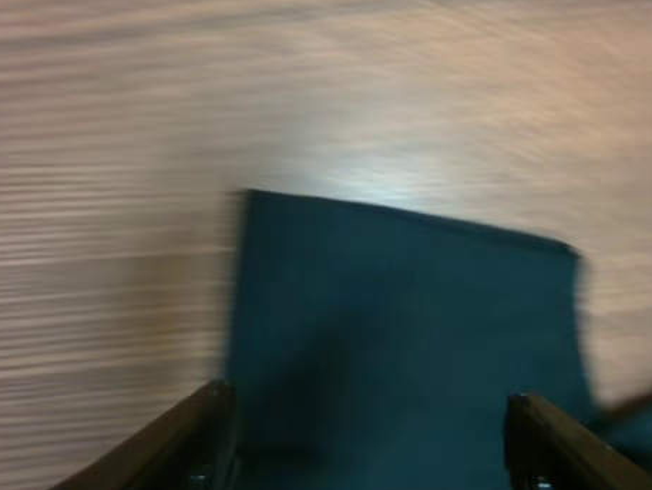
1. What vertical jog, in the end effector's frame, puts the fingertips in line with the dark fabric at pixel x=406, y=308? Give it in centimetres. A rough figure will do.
The gripper should go 4 cm down.
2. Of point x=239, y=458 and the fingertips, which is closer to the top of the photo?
The fingertips are closer to the top edge than point x=239, y=458.
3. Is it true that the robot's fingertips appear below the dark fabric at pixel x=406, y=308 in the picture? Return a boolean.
True.
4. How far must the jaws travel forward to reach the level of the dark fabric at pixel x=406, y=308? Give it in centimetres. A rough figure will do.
About 10 cm, forward only.
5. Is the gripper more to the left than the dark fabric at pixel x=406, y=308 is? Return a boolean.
True
